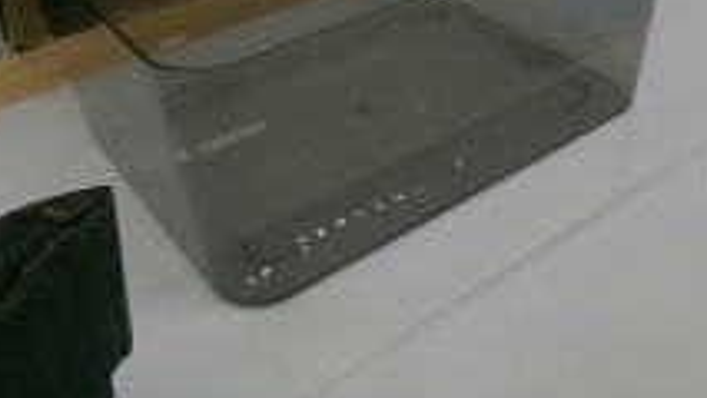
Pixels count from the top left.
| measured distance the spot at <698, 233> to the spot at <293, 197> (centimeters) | 15.9 |
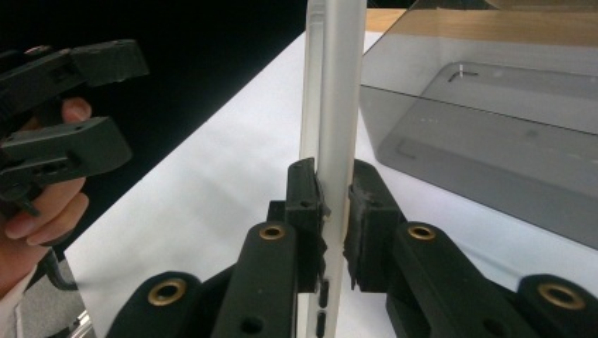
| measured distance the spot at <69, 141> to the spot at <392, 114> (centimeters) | 19.6 |
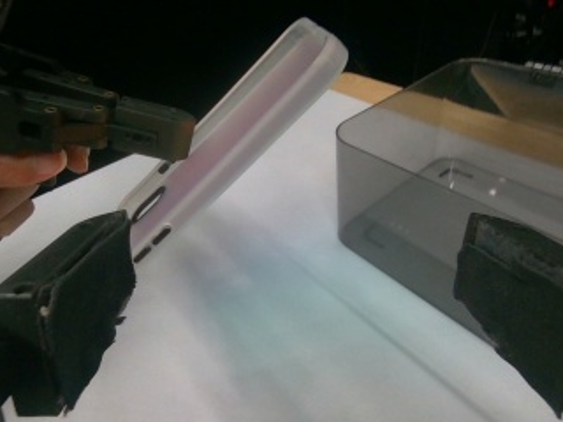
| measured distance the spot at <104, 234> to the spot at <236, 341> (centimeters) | 20.3 |
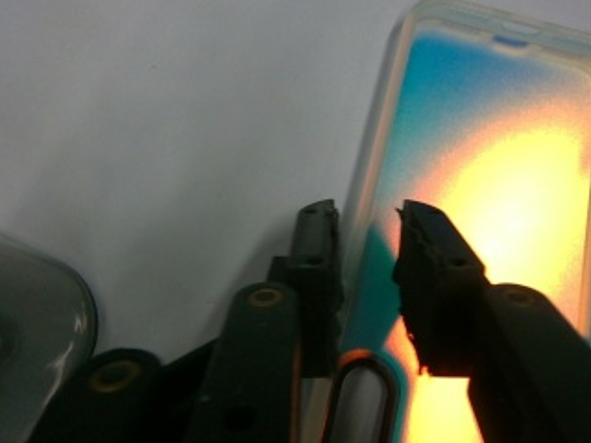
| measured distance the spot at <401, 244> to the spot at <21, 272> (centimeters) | 9.9 |
